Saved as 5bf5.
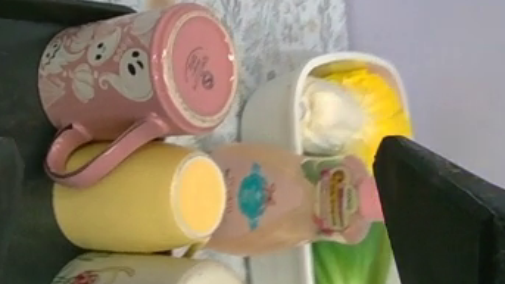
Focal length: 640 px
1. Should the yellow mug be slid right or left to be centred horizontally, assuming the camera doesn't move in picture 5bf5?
right
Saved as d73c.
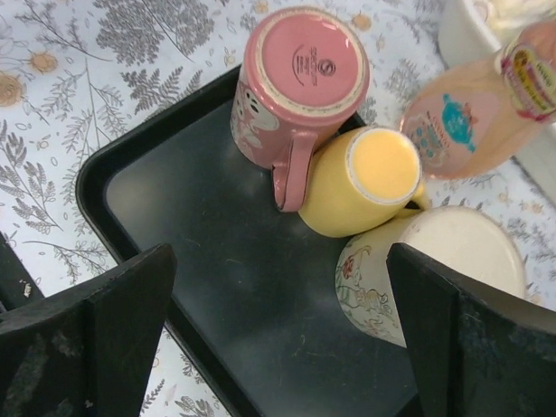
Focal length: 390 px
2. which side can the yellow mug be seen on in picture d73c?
right
